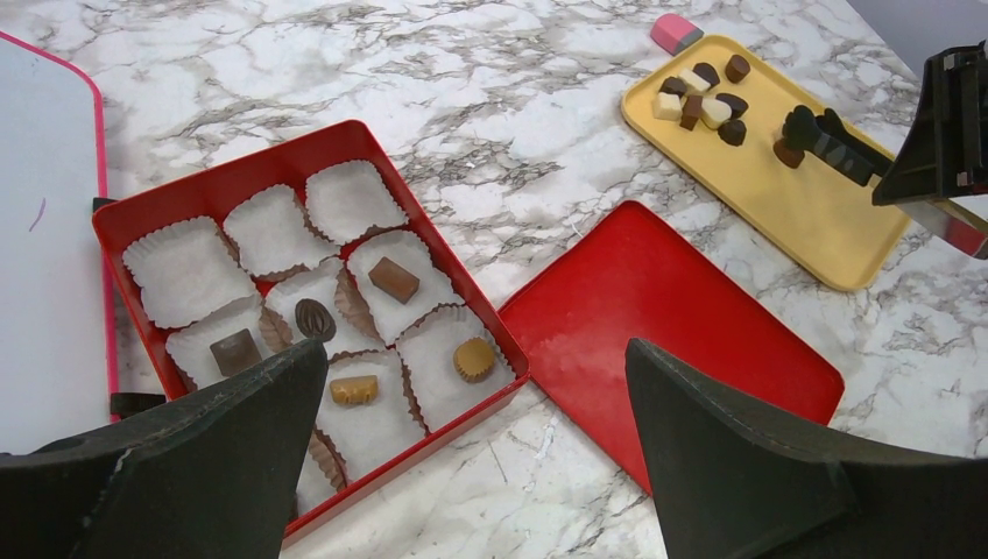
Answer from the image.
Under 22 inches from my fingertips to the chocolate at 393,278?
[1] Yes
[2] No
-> 1
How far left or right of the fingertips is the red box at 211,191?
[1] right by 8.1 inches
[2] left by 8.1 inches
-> 2
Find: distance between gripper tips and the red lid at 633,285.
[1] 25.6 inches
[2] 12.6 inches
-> 2
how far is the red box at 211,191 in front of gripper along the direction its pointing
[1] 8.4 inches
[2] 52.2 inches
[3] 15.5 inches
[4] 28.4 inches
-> 1
